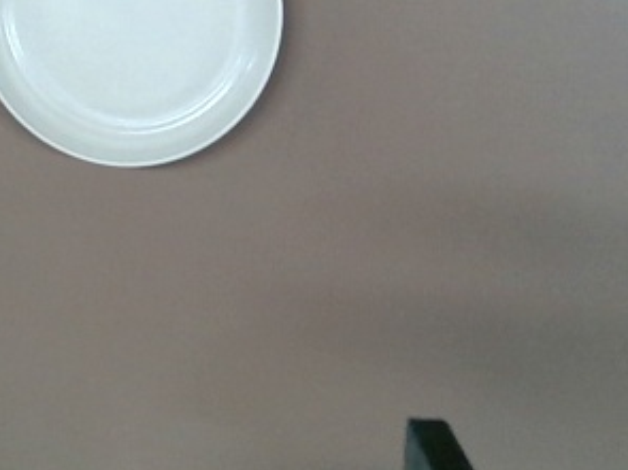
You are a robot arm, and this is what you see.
### depth from camera for the spot at column 271, row 322
Give it in centimeters. Just the number.
60.2

### Measure the straight-line distance from the spot at column 145, row 56 to the spot at column 258, row 392. Give it in centimeters. Just the number.
25.8

### With the spot at column 145, row 56 as zero, what's the depth of the spot at column 258, row 392 (centimeters)? Just the number.
8.9

### Report the depth value at the spot at column 94, row 43. Give it in centimeters. Just the number.
52.4

### please estimate depth for the spot at column 228, row 145
Give it in centimeters. Just the number.
55.8

### How much distance separates the camera from the spot at column 509, row 360 (centimeters)? Just the number.
62.4

### what depth is the spot at column 486, row 273 at
Give it in centimeters. Just the number.
60.2

### Say how far the spot at column 271, row 322 is from the spot at column 509, row 360. Give it in centimeters. Just the number.
17.4

